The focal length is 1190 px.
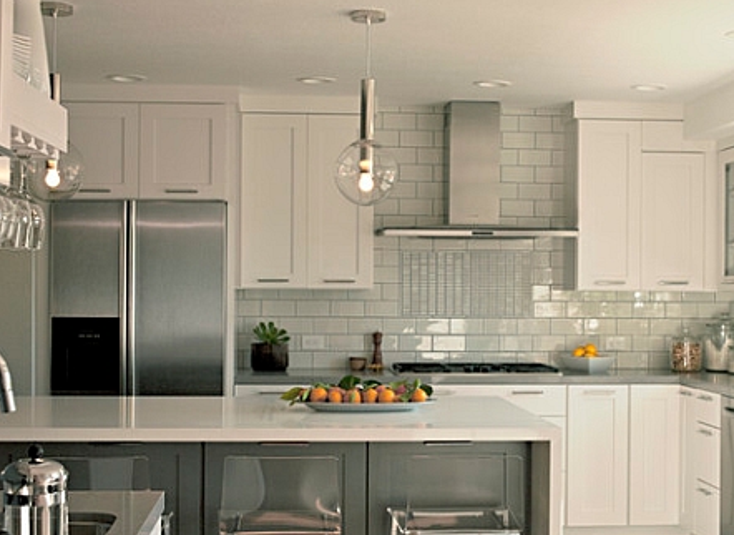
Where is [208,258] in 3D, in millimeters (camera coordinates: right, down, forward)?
(-897, -51, 6752)

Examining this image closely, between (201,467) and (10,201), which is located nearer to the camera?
(10,201)

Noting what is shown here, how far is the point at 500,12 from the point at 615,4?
467 millimetres

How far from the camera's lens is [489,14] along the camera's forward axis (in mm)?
4913

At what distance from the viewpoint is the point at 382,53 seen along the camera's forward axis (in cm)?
577

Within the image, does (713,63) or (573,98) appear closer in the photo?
(713,63)

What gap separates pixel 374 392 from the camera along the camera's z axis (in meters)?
4.82

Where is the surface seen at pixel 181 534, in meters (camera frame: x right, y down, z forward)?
(-0.71, 1.02, 4.54)

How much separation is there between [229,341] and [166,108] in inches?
54.0

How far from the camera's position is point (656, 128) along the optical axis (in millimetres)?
7203

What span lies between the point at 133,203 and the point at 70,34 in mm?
1460

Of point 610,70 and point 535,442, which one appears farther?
point 610,70

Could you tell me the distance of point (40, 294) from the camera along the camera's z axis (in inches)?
263

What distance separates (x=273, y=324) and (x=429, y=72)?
1.95 meters

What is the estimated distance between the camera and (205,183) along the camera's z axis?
6780 mm

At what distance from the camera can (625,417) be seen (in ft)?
22.6

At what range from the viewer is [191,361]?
6706 mm

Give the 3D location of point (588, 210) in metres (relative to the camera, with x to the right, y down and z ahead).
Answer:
(1.34, -0.34, 7.15)

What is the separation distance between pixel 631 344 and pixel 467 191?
150 cm

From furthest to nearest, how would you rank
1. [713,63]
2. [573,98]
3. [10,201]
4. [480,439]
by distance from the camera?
[573,98] > [713,63] > [480,439] > [10,201]

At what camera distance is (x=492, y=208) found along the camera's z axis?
7.14 metres

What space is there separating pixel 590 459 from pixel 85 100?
3554 millimetres

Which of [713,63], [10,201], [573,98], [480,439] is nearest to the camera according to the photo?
[10,201]
